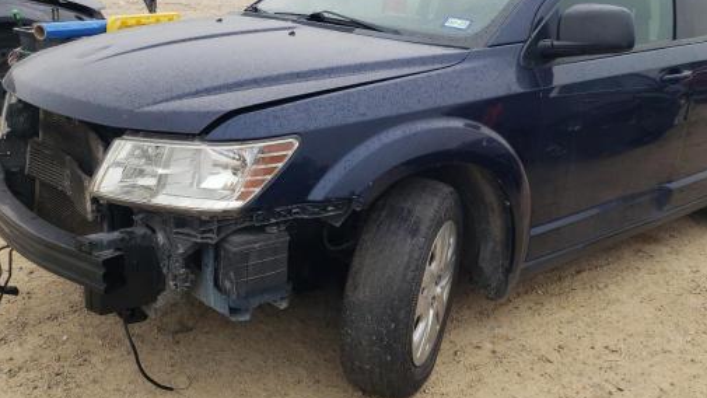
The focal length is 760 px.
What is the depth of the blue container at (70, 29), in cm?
358.0
